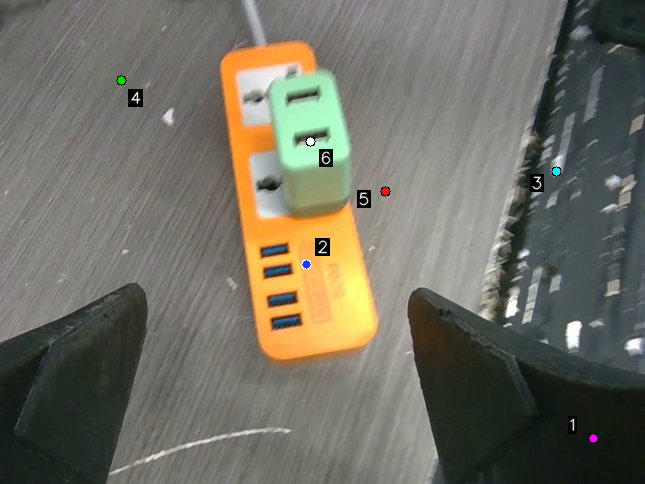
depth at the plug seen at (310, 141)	154 mm.
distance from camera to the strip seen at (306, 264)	184 mm.
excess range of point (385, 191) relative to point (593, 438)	169 mm.
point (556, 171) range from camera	243 mm.
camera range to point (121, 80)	250 mm.
